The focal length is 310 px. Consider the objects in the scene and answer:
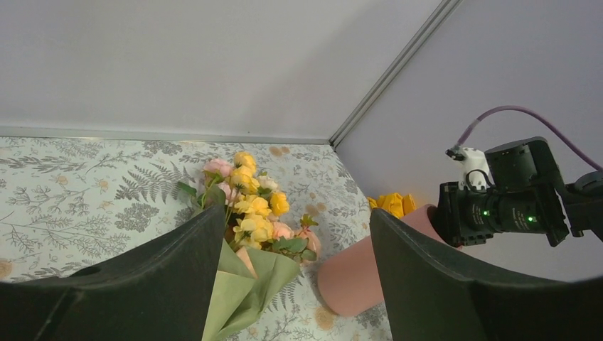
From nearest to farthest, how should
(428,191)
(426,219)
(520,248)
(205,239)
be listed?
(205,239)
(426,219)
(520,248)
(428,191)

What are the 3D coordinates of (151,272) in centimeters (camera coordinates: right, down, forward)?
(-3.8, 2.5, 7.6)

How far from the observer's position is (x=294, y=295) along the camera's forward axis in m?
0.59

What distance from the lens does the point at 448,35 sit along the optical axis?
0.82 meters

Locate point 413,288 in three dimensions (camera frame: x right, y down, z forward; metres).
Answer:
(0.034, 0.035, 0.093)

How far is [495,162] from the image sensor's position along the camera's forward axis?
396 millimetres

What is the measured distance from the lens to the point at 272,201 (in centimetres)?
61.9

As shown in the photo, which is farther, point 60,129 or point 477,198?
point 60,129

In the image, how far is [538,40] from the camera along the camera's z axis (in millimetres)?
686

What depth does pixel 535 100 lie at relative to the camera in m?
0.70

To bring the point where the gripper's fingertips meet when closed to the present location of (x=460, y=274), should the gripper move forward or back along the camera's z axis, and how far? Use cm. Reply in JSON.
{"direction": "back", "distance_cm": 8.0}

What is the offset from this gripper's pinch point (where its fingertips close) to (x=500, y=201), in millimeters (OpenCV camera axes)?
(270, 19, 261)

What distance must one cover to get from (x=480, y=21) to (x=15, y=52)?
94.8cm

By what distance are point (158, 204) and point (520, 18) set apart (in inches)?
35.20

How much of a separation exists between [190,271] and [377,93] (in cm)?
94.9

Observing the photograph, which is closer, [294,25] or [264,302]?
[264,302]

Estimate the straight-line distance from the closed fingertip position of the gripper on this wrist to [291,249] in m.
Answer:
0.46

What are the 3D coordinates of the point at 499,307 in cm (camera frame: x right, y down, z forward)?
(3.4, 2.3, 5.3)

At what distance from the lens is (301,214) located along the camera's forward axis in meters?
0.75

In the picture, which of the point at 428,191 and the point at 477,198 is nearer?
the point at 477,198

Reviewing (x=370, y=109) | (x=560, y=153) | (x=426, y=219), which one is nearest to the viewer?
(x=426, y=219)

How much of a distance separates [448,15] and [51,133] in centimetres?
95.4

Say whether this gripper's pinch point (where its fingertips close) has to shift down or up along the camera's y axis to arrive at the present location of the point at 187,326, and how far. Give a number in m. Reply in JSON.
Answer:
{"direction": "down", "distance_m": 0.032}

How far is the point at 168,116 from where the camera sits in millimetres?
661

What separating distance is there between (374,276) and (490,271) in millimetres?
493

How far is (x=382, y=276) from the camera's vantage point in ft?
0.42

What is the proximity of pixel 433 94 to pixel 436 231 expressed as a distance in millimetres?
497
